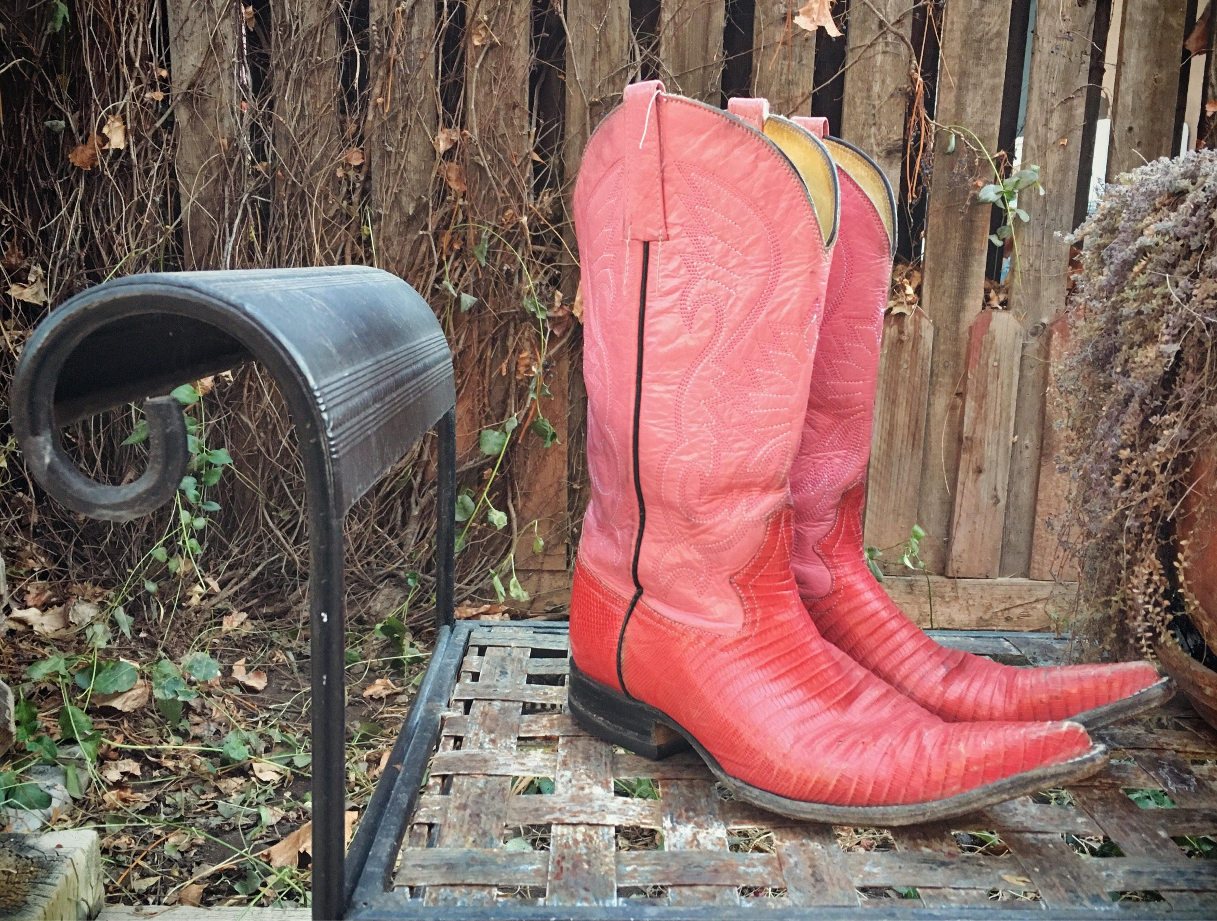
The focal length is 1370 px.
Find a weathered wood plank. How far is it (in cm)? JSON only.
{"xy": [986, 444], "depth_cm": 120.4}
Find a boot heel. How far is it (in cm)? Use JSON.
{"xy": [621, 718], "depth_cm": 75.4}
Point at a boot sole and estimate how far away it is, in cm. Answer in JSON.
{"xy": [674, 739], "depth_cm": 75.1}
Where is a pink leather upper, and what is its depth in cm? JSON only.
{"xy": [691, 347], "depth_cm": 69.5}
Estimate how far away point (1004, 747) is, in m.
0.653
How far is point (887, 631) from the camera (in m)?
0.801
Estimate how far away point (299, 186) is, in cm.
115.5
